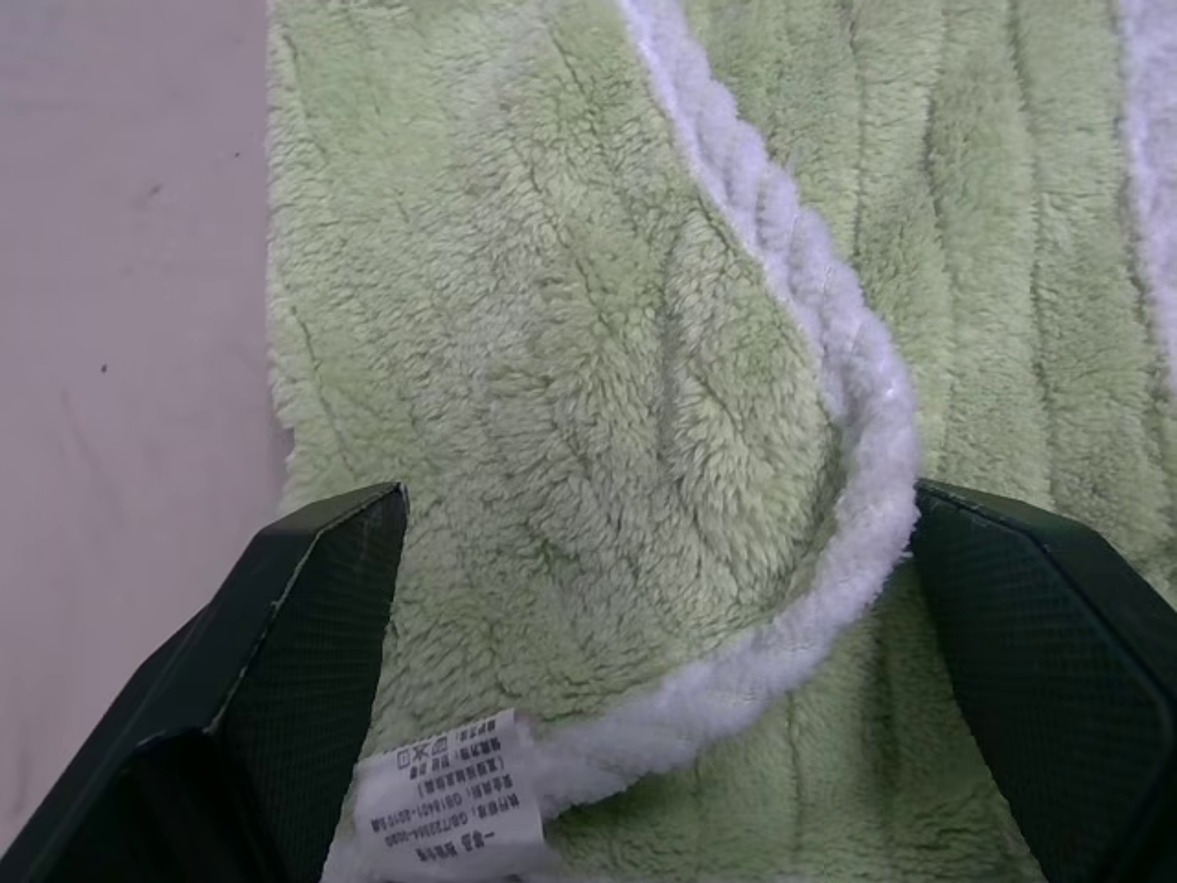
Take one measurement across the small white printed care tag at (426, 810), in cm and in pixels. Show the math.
True span ≈ 2.1 cm
Edges: (355, 826), (531, 787)
Span in pixels = √((531 − 355)² + (826 − 787)²) = 180 px
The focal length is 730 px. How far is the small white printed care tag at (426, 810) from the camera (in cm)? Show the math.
Distance = focal length × true span ÷ span in pixels = 730 × 2.1 ÷ 180 = 8.5 cm
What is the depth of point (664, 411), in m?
0.095
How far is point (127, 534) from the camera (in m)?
0.143
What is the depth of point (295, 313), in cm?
11.8
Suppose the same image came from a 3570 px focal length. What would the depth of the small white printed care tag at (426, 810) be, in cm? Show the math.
Distance = focal length × true span ÷ span in pixels = 3570 × 2.1 ÷ 180 = 41.6 cm
